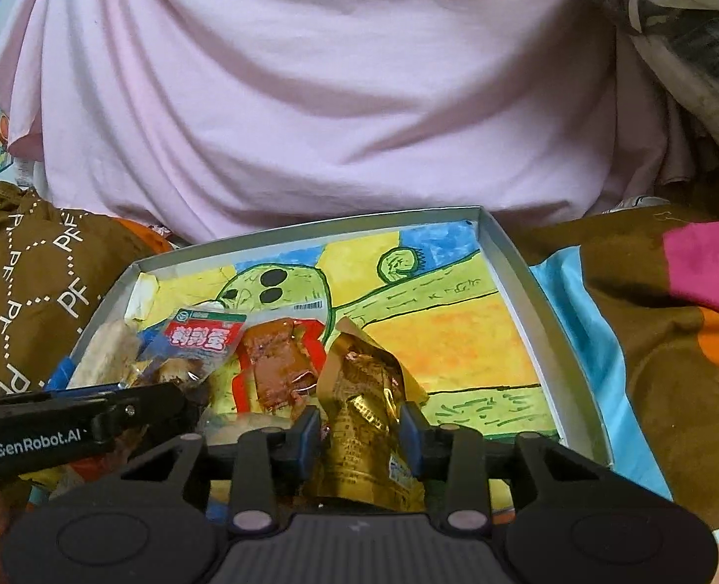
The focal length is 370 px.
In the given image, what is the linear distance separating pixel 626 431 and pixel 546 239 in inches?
7.27

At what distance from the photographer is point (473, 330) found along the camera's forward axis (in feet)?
0.764

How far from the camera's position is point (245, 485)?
6.4cm

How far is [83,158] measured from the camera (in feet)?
1.225

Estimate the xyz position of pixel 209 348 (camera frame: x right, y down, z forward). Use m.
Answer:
(-0.099, 0.036, 0.226)

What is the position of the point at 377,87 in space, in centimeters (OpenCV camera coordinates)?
(1.7, -20.3, 32.3)

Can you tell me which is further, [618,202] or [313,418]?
[618,202]

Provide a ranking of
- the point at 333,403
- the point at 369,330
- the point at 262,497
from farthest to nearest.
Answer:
the point at 369,330, the point at 333,403, the point at 262,497

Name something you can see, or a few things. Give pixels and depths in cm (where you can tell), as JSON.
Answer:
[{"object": "tray", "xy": [308, 229], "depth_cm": 32.8}, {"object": "gold foil packet", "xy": [363, 393], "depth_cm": 13.4}, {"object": "colourful blanket", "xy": [679, 328]}, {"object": "meat snack", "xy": [279, 363], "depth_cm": 21.0}]

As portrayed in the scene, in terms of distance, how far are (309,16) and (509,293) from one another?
357 mm

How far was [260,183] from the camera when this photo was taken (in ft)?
1.153

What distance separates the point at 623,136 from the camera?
1.006 ft

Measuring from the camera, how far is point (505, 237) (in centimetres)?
25.6

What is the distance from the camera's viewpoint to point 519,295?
0.763 feet

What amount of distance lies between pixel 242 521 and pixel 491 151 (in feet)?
1.205

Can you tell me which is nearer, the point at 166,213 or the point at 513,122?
the point at 513,122

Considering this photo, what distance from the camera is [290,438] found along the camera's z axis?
0.100 m

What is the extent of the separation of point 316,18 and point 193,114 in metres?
0.173
